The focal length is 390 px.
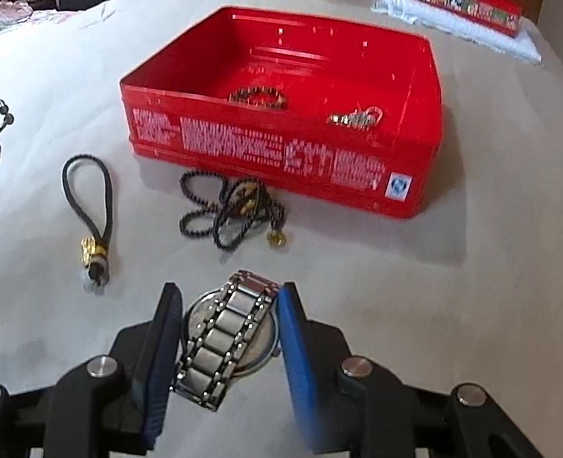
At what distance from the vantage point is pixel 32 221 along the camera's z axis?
0.25 m

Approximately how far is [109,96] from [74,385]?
15.35 inches

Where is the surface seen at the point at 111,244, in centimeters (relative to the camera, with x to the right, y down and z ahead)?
(-11.6, 1.2, 24.8)

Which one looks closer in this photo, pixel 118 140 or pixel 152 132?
pixel 152 132

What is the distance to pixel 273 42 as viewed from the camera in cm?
43.4

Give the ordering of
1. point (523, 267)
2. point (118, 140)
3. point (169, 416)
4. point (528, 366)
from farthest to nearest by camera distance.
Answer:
point (118, 140) → point (523, 267) → point (528, 366) → point (169, 416)

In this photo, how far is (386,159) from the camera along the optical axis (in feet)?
0.82

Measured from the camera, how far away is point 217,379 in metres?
0.11

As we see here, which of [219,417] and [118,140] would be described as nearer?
[219,417]

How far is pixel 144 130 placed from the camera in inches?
11.53

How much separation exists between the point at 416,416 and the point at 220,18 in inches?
17.92

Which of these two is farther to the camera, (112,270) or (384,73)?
(384,73)

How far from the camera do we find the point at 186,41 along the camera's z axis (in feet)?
1.16

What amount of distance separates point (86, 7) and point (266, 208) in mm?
2549

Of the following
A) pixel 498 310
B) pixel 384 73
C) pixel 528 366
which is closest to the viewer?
pixel 528 366

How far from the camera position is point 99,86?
0.39m

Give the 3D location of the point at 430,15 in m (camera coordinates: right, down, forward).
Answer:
(0.294, -0.388, 0.608)

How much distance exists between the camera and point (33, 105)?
367mm

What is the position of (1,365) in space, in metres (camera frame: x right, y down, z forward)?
(-0.163, 0.087, 0.177)

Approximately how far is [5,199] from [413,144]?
0.32m

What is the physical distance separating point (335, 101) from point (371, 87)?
0.06m

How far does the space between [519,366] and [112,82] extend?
481mm

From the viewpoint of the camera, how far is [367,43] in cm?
40.4
